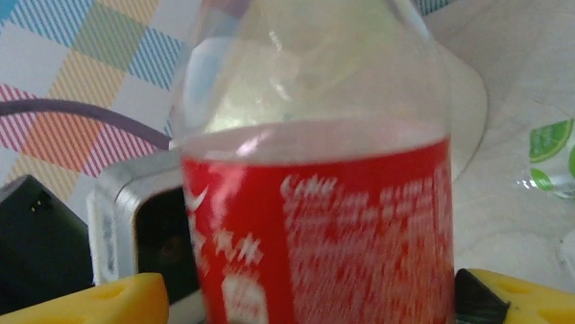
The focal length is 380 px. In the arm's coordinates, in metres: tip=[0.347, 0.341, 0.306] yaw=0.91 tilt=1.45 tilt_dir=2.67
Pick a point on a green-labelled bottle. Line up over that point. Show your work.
Green-labelled bottle: pixel (571, 157)
Going straight down, the gripper lands at: (308, 290)
Error right in the picture ≈ 0.019 m
Error up in the picture ≈ 0.172 m
Picture right, in the arm's axes = (cos(yaw), sin(yaw)) = (cos(0.91), sin(0.91)) = (0.614, 0.790)
Picture up, in the arm's axes = (-sin(yaw), cos(yaw)) = (-0.790, 0.614)
Move = error right × picture right + error up × picture up = 0.019 × (0.614, 0.790) + 0.172 × (-0.790, 0.614) = (-0.124, 0.121) m
Goal = tip + move = (0.347, 0.341) + (-0.124, 0.121) = (0.223, 0.462) m
Distance to move = √((-0.124)² + 0.121²) = 0.173 m
Lined up before moving (within 0.02 m)? 0.173 ≥ 0.02, so no
